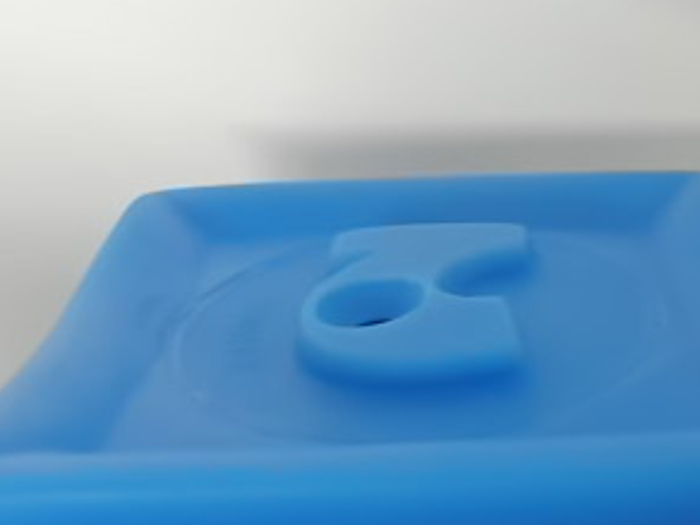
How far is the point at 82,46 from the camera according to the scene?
0.419 ft

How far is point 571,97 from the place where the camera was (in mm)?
125

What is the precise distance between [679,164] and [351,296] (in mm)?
51

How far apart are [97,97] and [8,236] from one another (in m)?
0.019

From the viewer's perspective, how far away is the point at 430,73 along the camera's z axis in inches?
4.94

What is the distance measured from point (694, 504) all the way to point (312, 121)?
0.070 metres

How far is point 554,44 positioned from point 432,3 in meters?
0.013

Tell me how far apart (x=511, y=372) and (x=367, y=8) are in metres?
0.053

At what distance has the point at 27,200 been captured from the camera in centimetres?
13.4

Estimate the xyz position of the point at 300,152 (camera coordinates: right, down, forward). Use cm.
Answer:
(-0.5, -1.2, 12.9)

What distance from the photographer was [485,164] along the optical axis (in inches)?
5.04

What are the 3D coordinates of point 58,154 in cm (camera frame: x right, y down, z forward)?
(-3.1, -1.2, 13.2)

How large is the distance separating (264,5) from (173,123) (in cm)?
1.6

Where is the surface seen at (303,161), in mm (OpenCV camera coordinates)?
(-5, -11, 130)

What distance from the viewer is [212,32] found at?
0.126 metres

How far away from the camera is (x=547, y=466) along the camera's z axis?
69mm

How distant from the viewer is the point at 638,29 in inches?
4.80

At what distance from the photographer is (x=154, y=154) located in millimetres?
131
